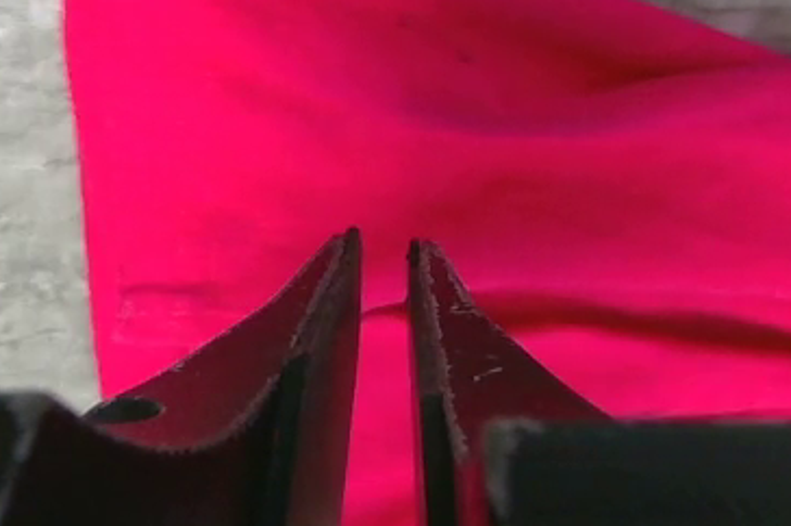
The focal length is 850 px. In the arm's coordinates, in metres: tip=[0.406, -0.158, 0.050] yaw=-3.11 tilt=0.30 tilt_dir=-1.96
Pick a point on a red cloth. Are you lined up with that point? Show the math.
Red cloth: pixel (711, 224)
Going straight down, the gripper lands at: (370, 154)
Offset right in the picture ≈ 0.075 m
Offset up in the picture ≈ -0.021 m
Picture right, in the arm's axes = (cos(yaw), sin(yaw)) = (cos(-3.11), sin(-3.11)) = (-1.000, -0.032)
Picture up, in the arm's axes = (-sin(yaw), cos(yaw)) = (0.032, -1.000)
Move = offset right × picture right + offset up × picture up = 0.075 × (-1.000, -0.032) + (-0.021) × (0.032, -1.000) = (-0.076, 0.019) m
Target = tip + move = (0.406, -0.158) + (-0.076, 0.019) = (0.330, -0.139) m
Distance to move = √((-0.076)² + 0.019²) = 0.078 m
Lined up (within 0.02 m)? 0.078 ≥ 0.02, so no
